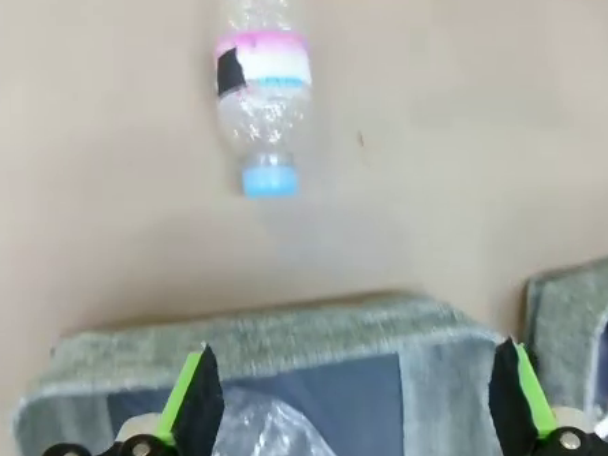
[request] In three-dimensional space, how far apart are the spot at pixel column 84, row 314 and the spot at pixel column 222, row 96 in mm?
[reply] They're about 165 mm apart.
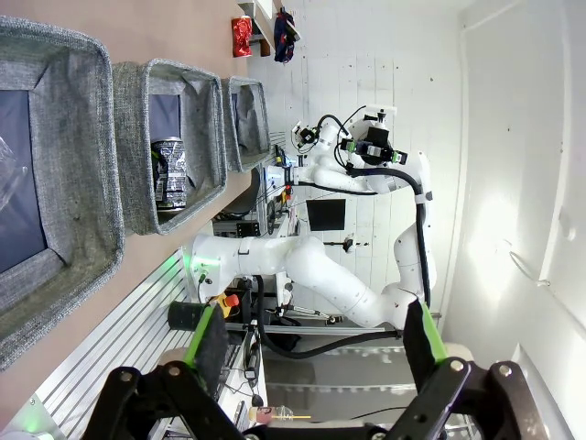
[request] In three-dimensional space, how far apart are the spot at pixel column 500, row 23 and the spot at pixel column 279, row 187 in mm?
[reply] They're about 2482 mm apart.
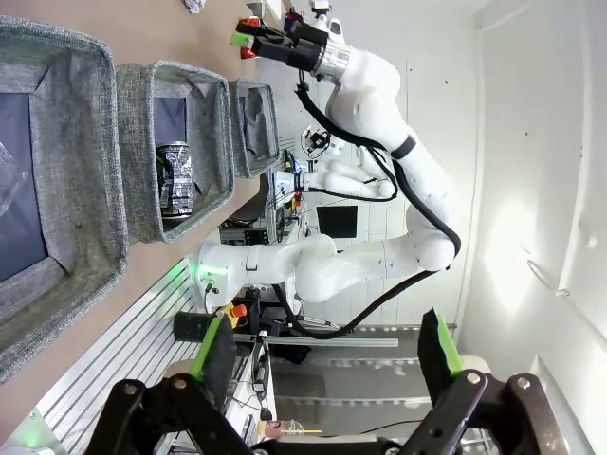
[request] In three-dimensional space, how far apart are the spot at pixel column 345, row 357 and the spot at pixel column 505, row 53 in mm?
[reply] They're about 3471 mm apart.
